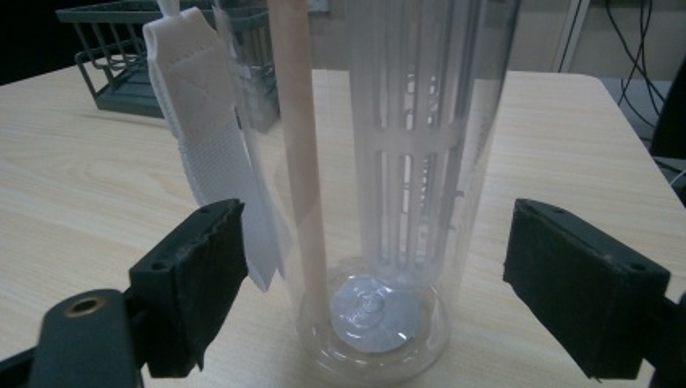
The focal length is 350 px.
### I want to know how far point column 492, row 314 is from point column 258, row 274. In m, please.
0.109 meters

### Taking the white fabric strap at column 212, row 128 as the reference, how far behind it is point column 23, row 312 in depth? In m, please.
0.062 meters

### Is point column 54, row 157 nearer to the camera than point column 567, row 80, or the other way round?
Point column 54, row 157

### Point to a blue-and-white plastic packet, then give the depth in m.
Not found

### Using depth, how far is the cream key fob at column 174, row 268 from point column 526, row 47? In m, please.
Not in view

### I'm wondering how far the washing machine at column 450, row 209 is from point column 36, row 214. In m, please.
No washing machine in view

